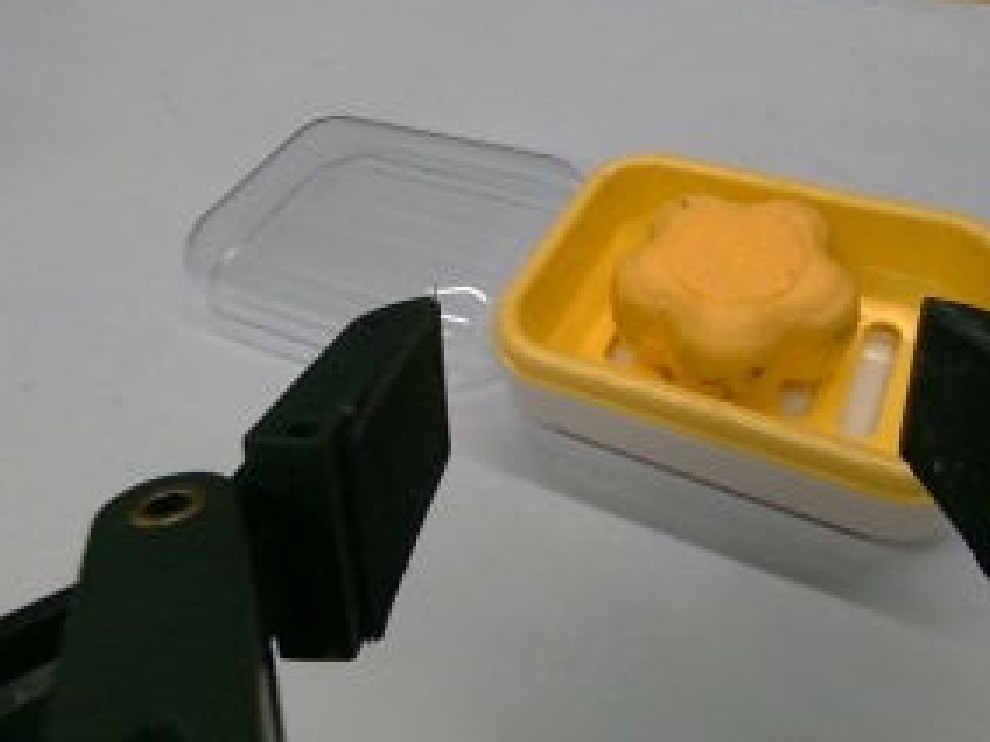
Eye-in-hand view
Question: If I tell you to grab whichever is farther left in the image, which do you take, the soap or the lid? Answer in JSON.
Answer: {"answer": "the lid"}

Question: If someone behind the camera can't find the soap, should I say check to the right or left of the lid? Answer in JSON.
Answer: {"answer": "right"}

